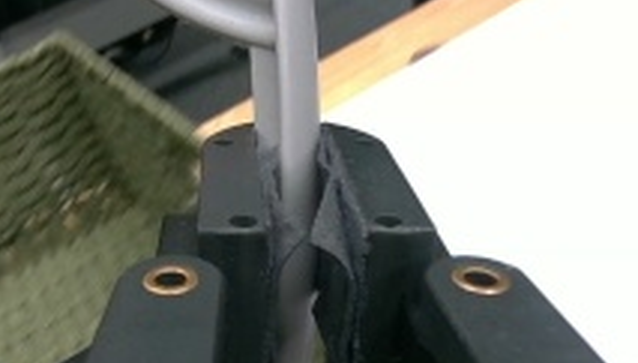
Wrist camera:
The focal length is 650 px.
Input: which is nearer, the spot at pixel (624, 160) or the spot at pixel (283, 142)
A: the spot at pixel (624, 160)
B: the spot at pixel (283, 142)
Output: B
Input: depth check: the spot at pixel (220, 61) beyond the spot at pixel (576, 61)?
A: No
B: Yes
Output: B
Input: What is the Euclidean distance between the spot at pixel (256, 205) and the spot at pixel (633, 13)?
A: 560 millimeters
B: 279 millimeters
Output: A
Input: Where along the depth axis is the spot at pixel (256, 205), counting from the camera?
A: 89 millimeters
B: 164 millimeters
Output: A
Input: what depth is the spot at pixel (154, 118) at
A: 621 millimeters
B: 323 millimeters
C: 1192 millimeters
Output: B
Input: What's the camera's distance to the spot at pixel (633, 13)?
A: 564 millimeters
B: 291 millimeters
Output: A
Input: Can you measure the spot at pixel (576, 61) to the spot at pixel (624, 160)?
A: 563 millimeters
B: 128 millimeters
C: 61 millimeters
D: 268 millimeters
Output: B
